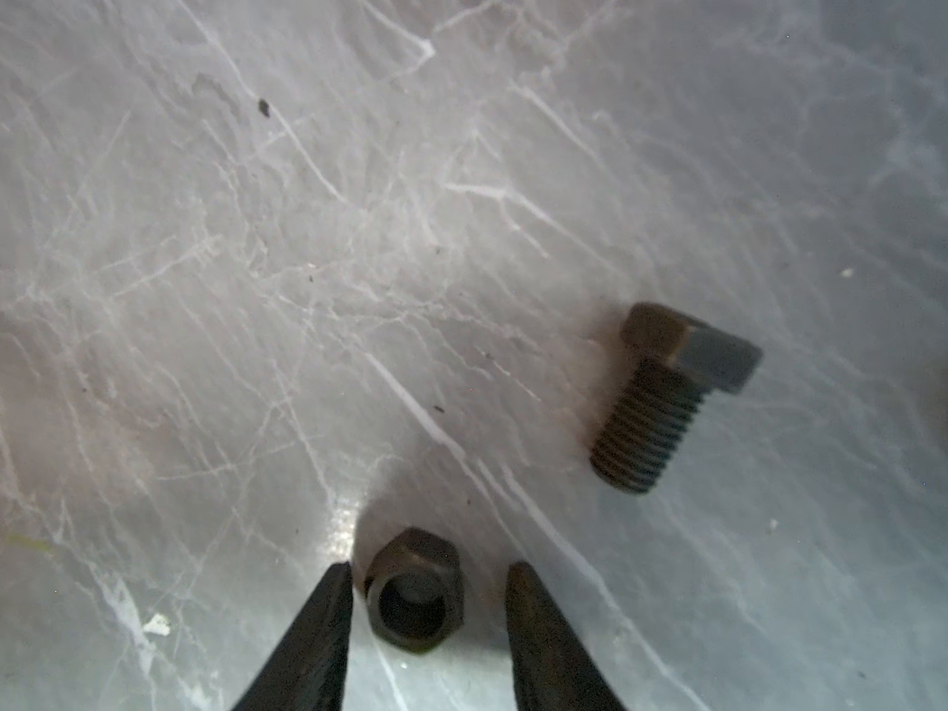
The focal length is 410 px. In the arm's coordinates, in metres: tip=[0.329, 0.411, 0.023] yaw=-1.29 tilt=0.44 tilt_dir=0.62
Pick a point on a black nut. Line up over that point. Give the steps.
Black nut: at (414, 596)
Where the gripper would land: (424, 585)
Offset right in the image ~ -0.002 m
Offset up in the image ~ -0.003 m
Image right, in the arm's axes = (cos(yaw), sin(yaw)) = (cos(-1.29), sin(-1.29)) = (0.277, -0.961)
Image up, in the arm's axes = (-sin(yaw), cos(yaw)) = (0.961, 0.277)
Move = offset right * image right + offset up * image up = -0.002 * (0.277, -0.961) + (-0.003) * (0.961, 0.277) = (-0.003, 0.001) m
Target = tip + move = (0.329, 0.411) + (-0.003, 0.001) = (0.326, 0.412) m
Length of the move = sqrt((-0.003)**2 + 0.001**2) = 0.003 m
Lined up already (within 0.02 m)? 0.003 < 0.02, so yes
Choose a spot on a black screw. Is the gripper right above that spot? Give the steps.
Black screw: at (693, 359)
Where the gripper would land: (424, 585)
Offset right in the image ~ 0.049 m
Offset up in the image ~ 0.050 m
Image right, in the arm's axes = (cos(yaw), sin(yaw)) = (cos(-1.29), sin(-1.29)) = (0.277, -0.961)
Image up, in the arm's axes = (-sin(yaw), cos(yaw)) = (0.961, 0.277)
Move = offset right * image right + offset up * image up = 0.049 * (0.277, -0.961) + 0.050 * (0.961, 0.277) = (0.062, -0.033) m
Target = tip + move = (0.329, 0.411) + (0.062, -0.033) = (0.391, 0.378) m
Length of the move = sqrt(0.062**2 + (-0.033)**2) = 0.070 m
Lined up (within 0.02 m)? 0.070 >= 0.02, so no
